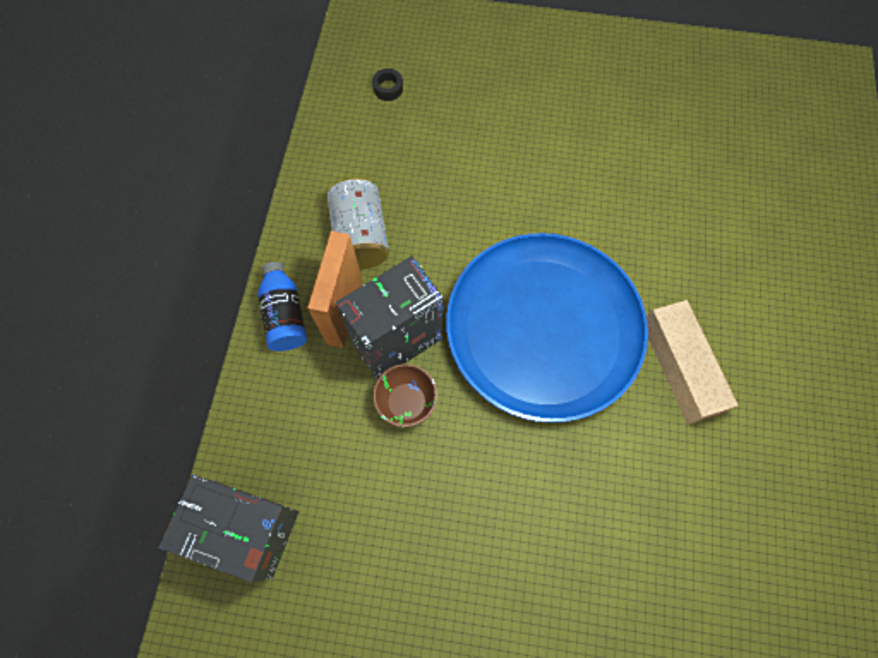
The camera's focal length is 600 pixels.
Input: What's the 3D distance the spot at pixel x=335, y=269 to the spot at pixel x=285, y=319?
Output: 0.119 m.
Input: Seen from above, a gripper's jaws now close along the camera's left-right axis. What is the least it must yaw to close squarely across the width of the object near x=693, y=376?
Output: 18°.
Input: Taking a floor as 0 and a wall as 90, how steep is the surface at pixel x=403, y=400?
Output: 0°.
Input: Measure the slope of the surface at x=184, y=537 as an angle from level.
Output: 0°.
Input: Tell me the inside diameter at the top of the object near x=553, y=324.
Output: 0.261 m.
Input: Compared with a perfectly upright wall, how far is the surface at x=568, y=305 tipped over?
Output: 90°.
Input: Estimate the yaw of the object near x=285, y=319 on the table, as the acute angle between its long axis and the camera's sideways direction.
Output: 75°.
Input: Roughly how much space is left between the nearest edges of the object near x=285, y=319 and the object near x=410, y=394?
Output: 0.117 m.
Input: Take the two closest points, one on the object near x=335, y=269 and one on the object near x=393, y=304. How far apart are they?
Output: 0.010 m.
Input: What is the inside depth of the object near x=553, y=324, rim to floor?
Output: 0.030 m.
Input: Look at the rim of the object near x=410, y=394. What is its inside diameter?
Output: 0.076 m.
